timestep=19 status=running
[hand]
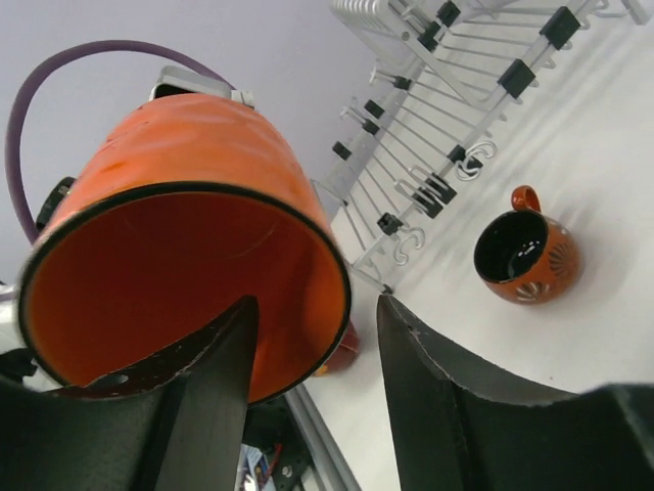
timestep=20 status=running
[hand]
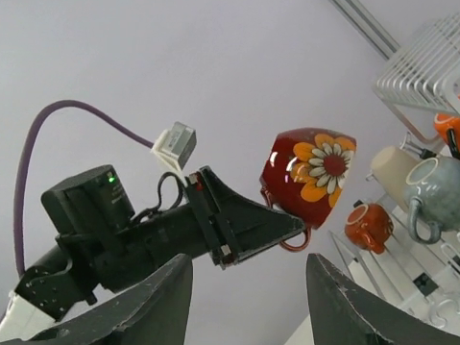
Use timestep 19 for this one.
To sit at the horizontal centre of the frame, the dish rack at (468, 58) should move left.
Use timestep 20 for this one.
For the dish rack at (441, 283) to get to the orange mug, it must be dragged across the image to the left.
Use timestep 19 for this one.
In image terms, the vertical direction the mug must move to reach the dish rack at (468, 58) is up.
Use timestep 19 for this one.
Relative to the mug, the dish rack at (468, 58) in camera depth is farther.
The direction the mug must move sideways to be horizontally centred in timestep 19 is left.
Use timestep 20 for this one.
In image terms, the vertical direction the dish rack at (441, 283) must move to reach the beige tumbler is up.
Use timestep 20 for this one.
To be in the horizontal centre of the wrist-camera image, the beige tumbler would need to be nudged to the left.
